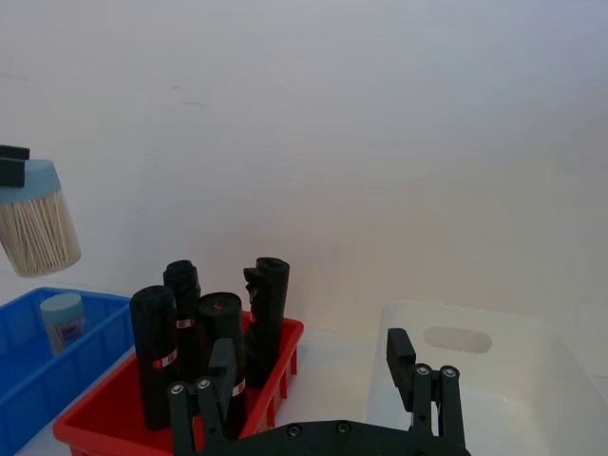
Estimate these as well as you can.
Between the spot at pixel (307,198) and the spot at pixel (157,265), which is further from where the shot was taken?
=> Of the spot at pixel (157,265) and the spot at pixel (307,198), the one farther from the camera is the spot at pixel (157,265).
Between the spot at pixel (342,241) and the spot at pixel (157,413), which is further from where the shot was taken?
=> Of the spot at pixel (157,413) and the spot at pixel (342,241), the one farther from the camera is the spot at pixel (342,241).
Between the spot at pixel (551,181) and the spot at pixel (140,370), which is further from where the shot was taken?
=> Of the spot at pixel (140,370) and the spot at pixel (551,181), the one farther from the camera is the spot at pixel (551,181).
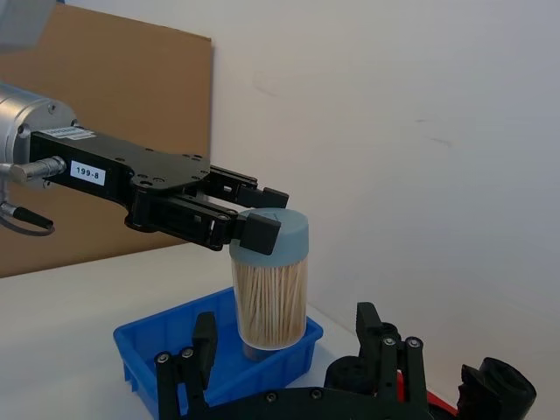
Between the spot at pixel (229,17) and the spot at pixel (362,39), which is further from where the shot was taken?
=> Of the spot at pixel (362,39) and the spot at pixel (229,17), the one farther from the camera is the spot at pixel (229,17).
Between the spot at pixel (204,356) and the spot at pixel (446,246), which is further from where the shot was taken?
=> Of the spot at pixel (446,246) and the spot at pixel (204,356), the one farther from the camera is the spot at pixel (446,246).
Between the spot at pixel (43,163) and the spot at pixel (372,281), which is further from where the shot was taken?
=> Of the spot at pixel (372,281) and the spot at pixel (43,163), the one farther from the camera is the spot at pixel (372,281).
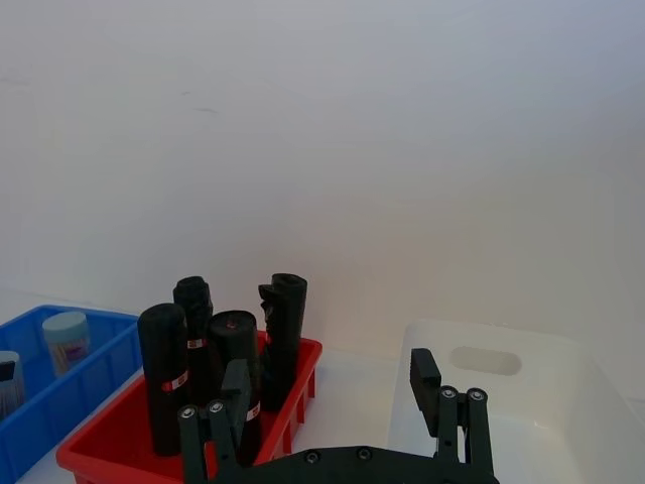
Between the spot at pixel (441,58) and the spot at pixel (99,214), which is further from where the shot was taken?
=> Of the spot at pixel (99,214) and the spot at pixel (441,58), the one farther from the camera is the spot at pixel (99,214).
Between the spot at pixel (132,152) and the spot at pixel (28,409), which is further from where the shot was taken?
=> Of the spot at pixel (28,409) and the spot at pixel (132,152), the one farther from the camera is the spot at pixel (132,152).
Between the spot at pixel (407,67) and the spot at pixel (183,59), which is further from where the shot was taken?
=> Of the spot at pixel (183,59) and the spot at pixel (407,67), the one farther from the camera is the spot at pixel (183,59).
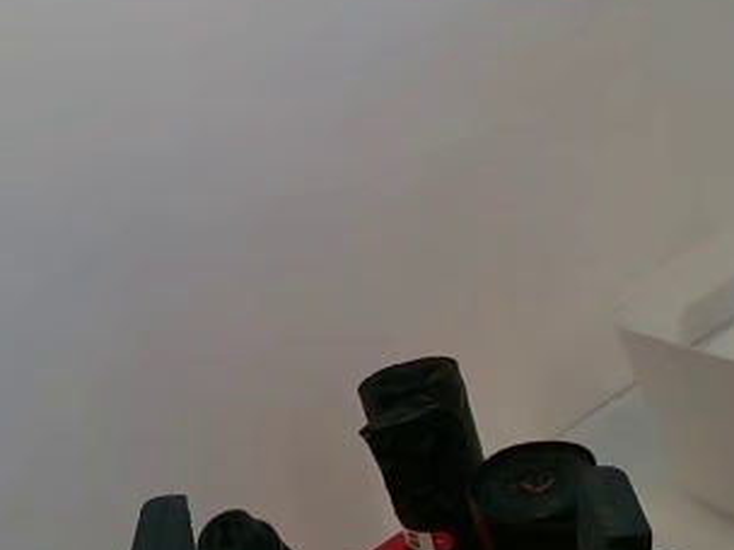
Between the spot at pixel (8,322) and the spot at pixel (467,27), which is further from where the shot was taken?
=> Of the spot at pixel (467,27) and the spot at pixel (8,322), the one farther from the camera is the spot at pixel (467,27).
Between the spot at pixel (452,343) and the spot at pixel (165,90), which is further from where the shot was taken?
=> Of the spot at pixel (165,90) and the spot at pixel (452,343), the one farther from the camera is the spot at pixel (452,343).
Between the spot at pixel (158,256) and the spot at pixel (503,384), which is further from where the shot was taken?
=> Of the spot at pixel (503,384) and the spot at pixel (158,256), the one farther from the camera is the spot at pixel (503,384).
